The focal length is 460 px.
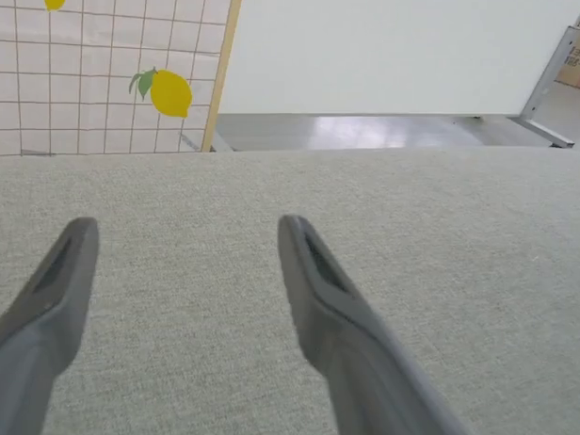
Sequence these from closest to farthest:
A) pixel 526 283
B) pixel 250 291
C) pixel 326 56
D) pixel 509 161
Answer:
pixel 250 291, pixel 526 283, pixel 509 161, pixel 326 56

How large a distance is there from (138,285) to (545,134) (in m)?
1.598

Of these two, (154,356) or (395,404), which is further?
(154,356)

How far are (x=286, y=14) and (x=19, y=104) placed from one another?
0.607m

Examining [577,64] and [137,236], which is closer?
[137,236]

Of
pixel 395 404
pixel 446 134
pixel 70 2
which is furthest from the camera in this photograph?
pixel 446 134

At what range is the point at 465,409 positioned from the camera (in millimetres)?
201

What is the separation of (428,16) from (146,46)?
30.72 inches

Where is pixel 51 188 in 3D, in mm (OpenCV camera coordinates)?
(-136, -17, 242)

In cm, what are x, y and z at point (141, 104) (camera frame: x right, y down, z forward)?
(-25.7, -20.3, 77.4)

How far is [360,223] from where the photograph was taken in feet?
0.973

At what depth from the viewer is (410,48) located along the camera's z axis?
4.101 ft

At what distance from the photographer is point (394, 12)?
115.4cm

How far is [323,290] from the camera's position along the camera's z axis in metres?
0.088

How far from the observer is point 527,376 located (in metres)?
0.229

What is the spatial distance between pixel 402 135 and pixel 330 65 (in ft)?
1.217

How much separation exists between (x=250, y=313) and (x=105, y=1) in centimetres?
63.0

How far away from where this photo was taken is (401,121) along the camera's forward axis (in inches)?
55.33

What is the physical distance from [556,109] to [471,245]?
6.830 ft

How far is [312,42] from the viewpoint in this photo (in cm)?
108.7

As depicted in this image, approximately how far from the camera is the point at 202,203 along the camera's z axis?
0.268 m

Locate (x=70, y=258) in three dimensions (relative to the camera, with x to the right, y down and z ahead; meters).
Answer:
(-0.043, 0.008, 0.085)
